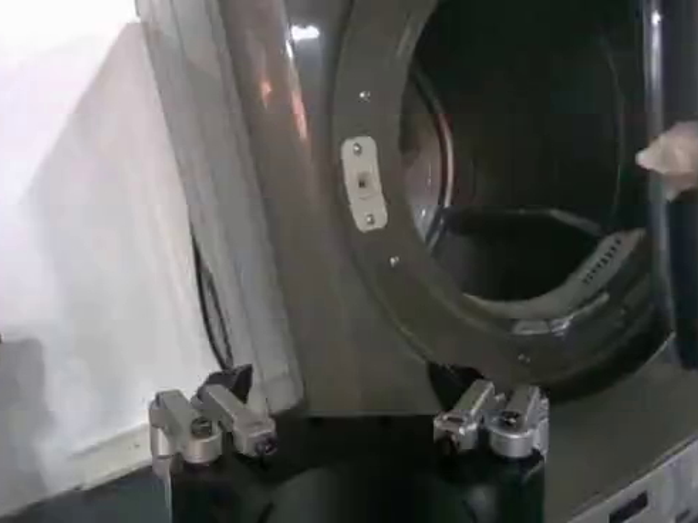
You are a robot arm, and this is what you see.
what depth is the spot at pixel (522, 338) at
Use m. 0.522 m
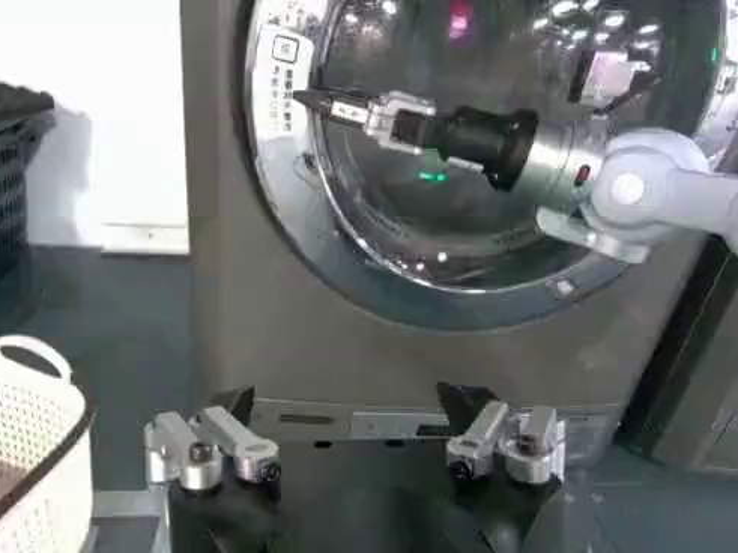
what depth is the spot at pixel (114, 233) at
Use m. 1.256 m
